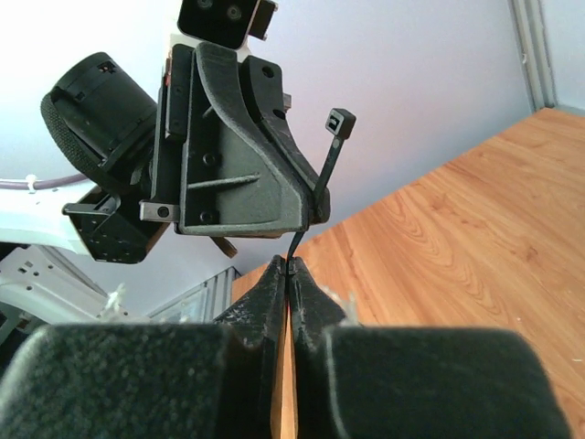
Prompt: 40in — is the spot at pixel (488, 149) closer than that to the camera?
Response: yes

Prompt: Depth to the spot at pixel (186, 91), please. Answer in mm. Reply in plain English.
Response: The camera is separated from the spot at pixel (186, 91) by 186mm.

